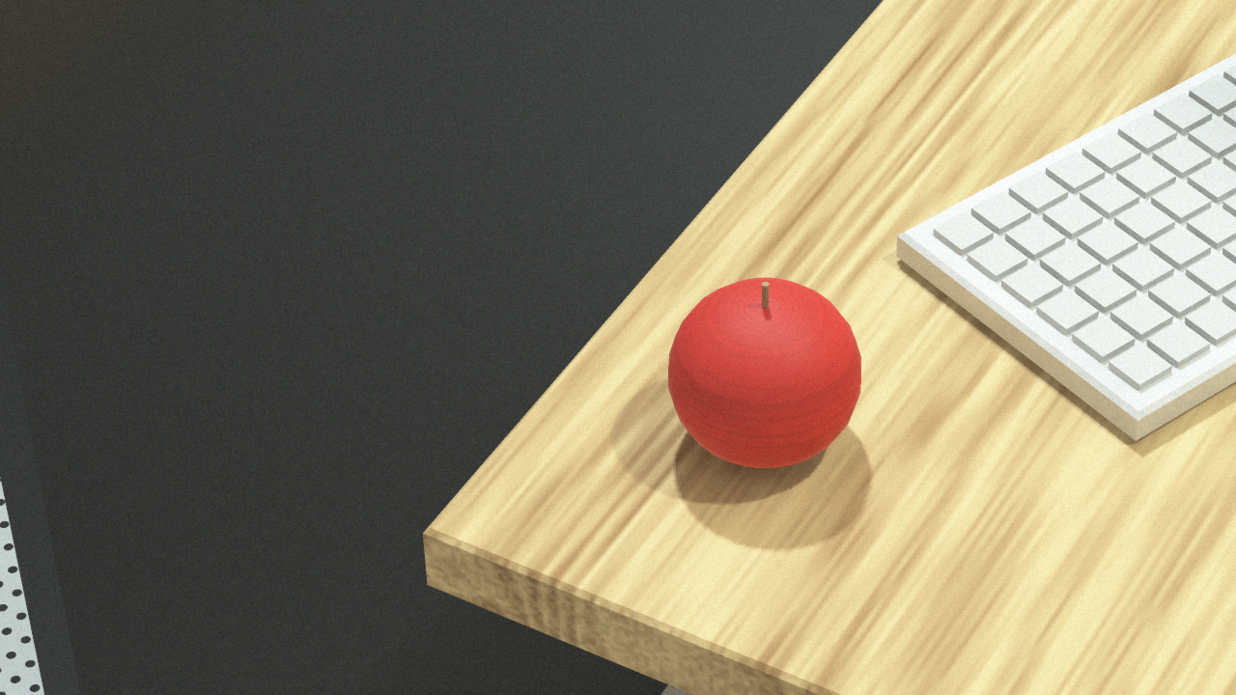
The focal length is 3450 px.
> Along the viewing direction, how far away is the spot at (163, 11)? In centimeters, please. No need to be exact.
about 126 cm
> does the spot at (181, 314) exceed 300 cm in distance from the camera
Yes or no?
no
> Estimate depth: the spot at (790, 297). In centimeters, please. No need to be exact.
about 120 cm
> What is the distance between the camera and the spot at (1166, 190)? In centimeters, please. No need to be exact.
about 131 cm
> How far away from the viewer does the spot at (510, 597) sit? In centimeters, please. No need to be exact.
about 120 cm
> The spot at (181, 314) from the spot at (1121, 185), distance? In centimeters, please. No need to be exact.
about 37 cm
> How far does the spot at (790, 297) sit from the spot at (510, 597)? In centimeters, please. No need to be exact.
about 14 cm
> The spot at (1121, 185) is how far from the camera? In centimeters, please. No need to be exact.
about 131 cm
